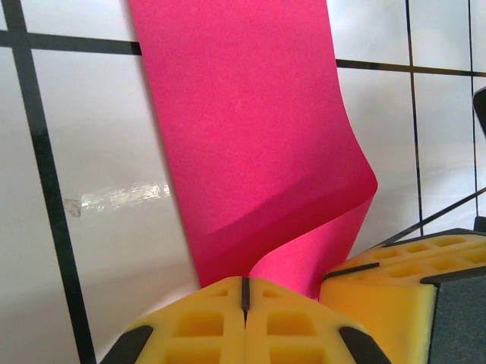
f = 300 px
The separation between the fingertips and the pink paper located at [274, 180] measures 47 mm.
